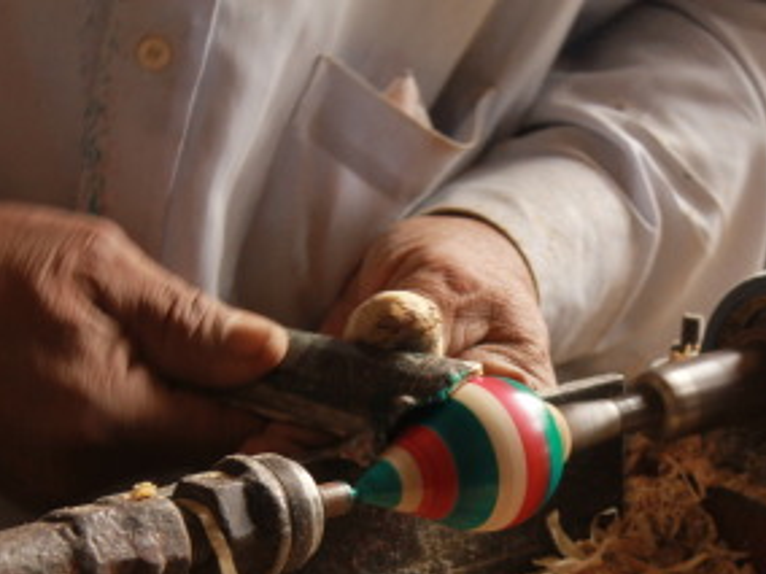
### To pick up the painted wooden toy, how wide is it across, in millimeters?
48 mm

### The painted wooden toy — real length, in millimeters?
73 mm

